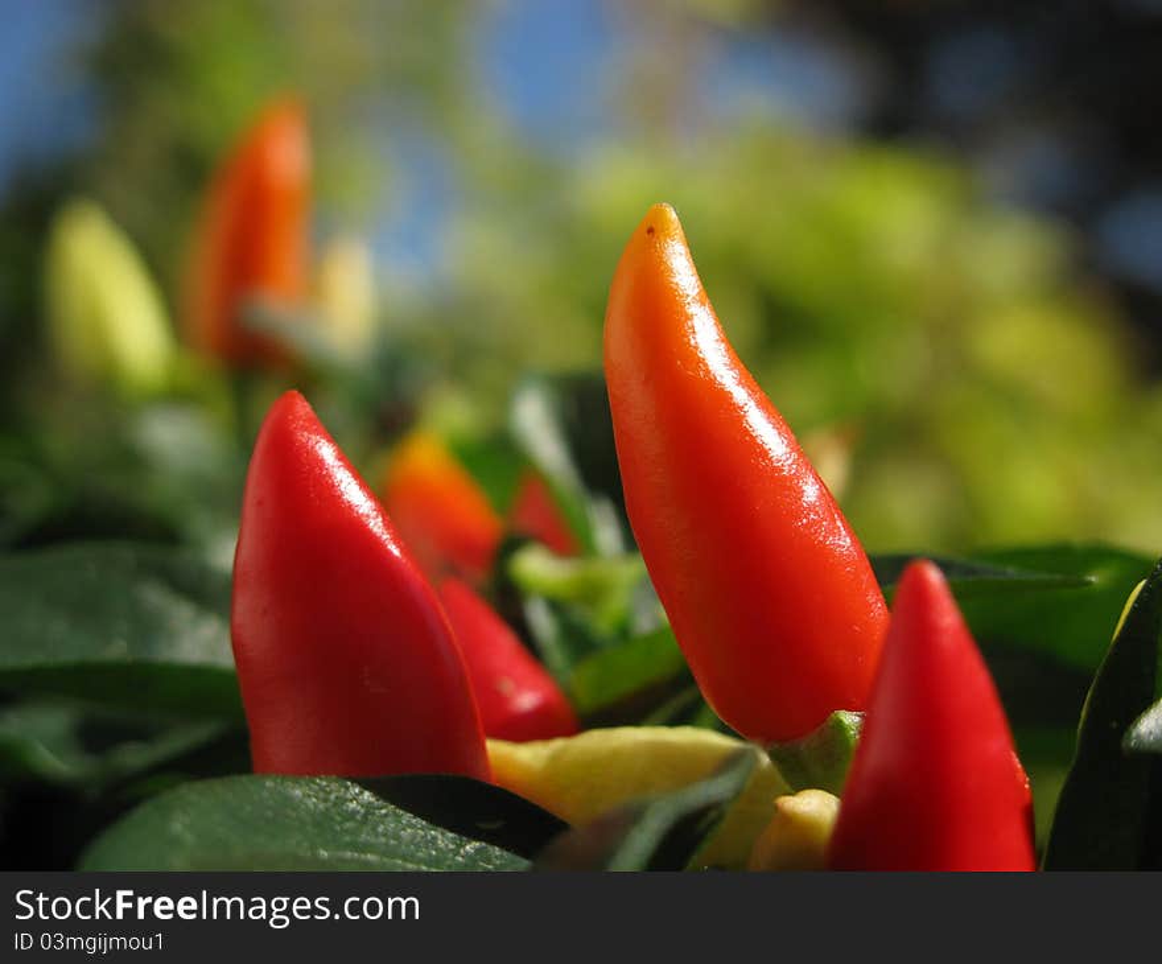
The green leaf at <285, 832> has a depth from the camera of 5 inches.
